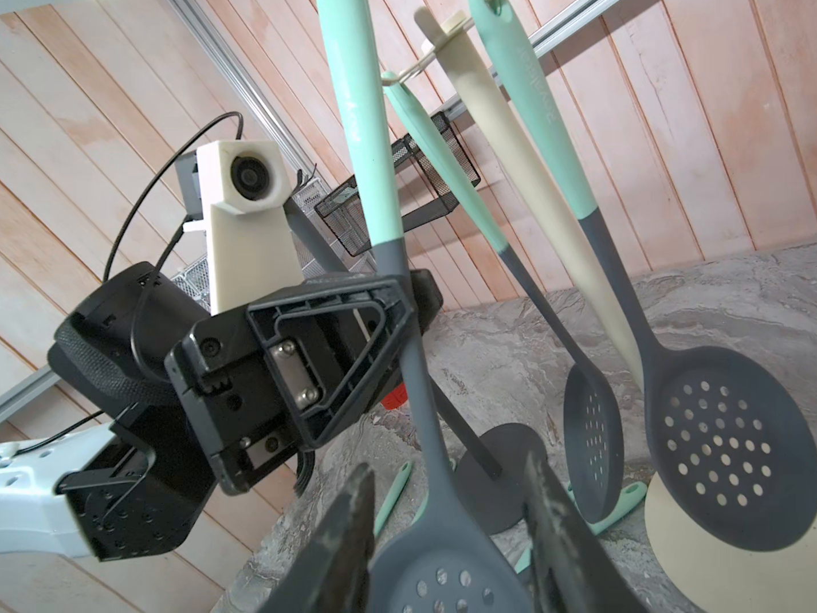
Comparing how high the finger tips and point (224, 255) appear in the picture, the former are lower.
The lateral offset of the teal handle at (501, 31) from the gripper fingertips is 1.8cm to the right.
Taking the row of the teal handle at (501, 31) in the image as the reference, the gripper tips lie below it.
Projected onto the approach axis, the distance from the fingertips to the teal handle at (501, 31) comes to 12.5cm.
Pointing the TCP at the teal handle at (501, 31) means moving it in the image up.
